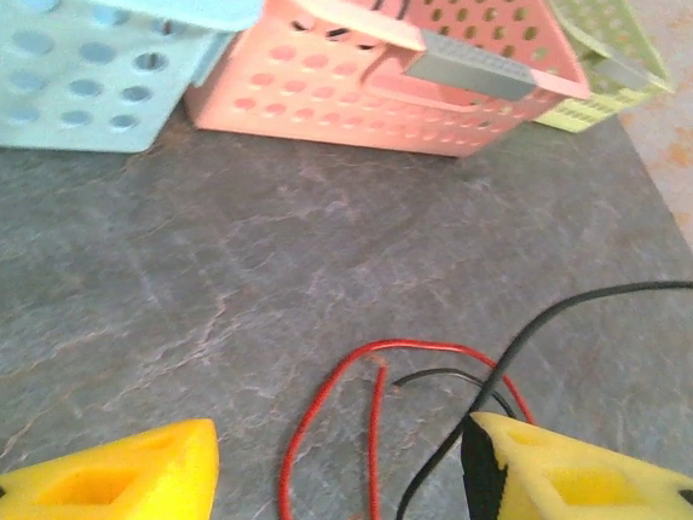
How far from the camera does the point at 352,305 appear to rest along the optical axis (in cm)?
21.4

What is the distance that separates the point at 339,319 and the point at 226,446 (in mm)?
72

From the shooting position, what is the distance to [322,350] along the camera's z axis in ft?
0.642

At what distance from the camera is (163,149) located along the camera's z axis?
189 millimetres

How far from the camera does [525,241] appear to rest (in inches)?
12.90

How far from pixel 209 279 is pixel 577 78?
0.226m

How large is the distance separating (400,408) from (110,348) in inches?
4.76

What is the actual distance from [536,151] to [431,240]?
0.612 ft

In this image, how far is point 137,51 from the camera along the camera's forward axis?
0.126 meters

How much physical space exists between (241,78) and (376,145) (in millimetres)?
103

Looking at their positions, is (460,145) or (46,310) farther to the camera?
(460,145)

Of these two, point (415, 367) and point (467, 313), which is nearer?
point (415, 367)

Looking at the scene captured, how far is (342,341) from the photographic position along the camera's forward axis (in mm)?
204

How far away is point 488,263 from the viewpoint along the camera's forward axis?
0.291m

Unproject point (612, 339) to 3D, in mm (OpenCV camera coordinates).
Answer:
(192, 57, 347)

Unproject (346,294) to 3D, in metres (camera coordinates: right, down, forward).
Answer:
(0.000, 0.016, 0.215)

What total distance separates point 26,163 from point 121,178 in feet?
0.099

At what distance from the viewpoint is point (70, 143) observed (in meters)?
0.158

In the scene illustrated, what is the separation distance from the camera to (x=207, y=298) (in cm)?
17.5

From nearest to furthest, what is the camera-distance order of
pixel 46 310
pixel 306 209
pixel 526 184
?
pixel 46 310 → pixel 306 209 → pixel 526 184

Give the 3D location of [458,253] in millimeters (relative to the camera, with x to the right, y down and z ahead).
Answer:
(65, -4, 278)

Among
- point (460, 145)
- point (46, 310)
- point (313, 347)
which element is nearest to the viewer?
point (46, 310)

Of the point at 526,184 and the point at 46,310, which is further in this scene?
the point at 526,184
